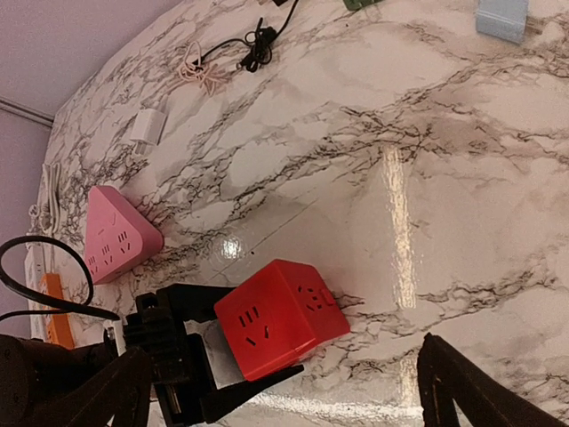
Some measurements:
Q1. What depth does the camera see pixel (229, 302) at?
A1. 19.5 centimeters

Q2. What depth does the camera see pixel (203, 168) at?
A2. 31.5 centimeters

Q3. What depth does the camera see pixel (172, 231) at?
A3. 32.3 centimeters

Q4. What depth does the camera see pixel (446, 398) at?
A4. 7.6 centimeters

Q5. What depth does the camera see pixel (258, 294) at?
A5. 18.5 centimeters

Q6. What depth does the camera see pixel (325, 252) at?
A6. 23.1 centimeters

